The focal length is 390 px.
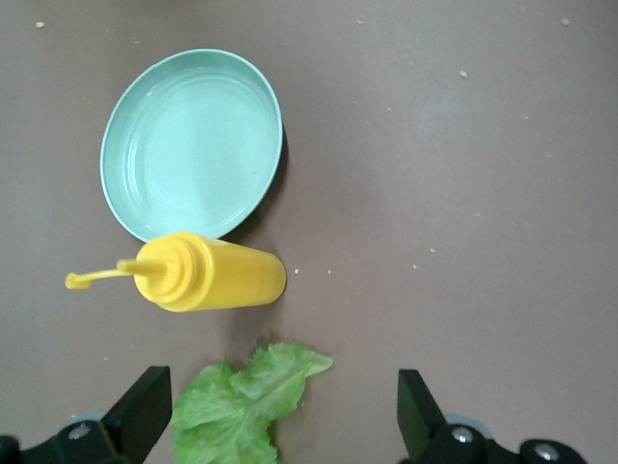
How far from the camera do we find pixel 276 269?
1.086ft

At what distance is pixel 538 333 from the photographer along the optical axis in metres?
0.290

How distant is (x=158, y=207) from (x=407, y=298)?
0.848 ft

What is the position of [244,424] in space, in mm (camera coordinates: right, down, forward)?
(-56, 166, 334)

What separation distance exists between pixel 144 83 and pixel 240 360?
0.296 m

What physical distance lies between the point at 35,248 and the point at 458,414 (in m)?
0.470

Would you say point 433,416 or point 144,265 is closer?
point 433,416

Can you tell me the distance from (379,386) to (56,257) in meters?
0.373

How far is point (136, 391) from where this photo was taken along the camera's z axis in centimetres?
12.8

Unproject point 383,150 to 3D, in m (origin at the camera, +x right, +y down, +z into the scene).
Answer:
(0.067, -0.073, 0.346)

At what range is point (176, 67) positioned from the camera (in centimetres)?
40.0

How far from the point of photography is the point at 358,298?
33.2 centimetres

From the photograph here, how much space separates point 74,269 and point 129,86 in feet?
0.673

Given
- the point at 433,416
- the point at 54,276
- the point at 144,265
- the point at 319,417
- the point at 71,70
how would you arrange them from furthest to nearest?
the point at 71,70, the point at 54,276, the point at 319,417, the point at 144,265, the point at 433,416

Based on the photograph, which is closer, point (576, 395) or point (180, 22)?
point (576, 395)

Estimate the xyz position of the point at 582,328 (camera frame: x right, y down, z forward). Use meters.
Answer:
(0.203, 0.072, 0.283)

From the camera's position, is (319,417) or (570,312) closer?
(570,312)

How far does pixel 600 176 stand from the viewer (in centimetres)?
29.5

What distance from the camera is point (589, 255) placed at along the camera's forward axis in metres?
0.289

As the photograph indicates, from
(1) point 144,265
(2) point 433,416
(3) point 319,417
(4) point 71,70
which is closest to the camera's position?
(2) point 433,416

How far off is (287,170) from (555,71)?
24.1 centimetres

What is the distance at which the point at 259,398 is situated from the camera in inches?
13.12

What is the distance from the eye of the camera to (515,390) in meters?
0.289
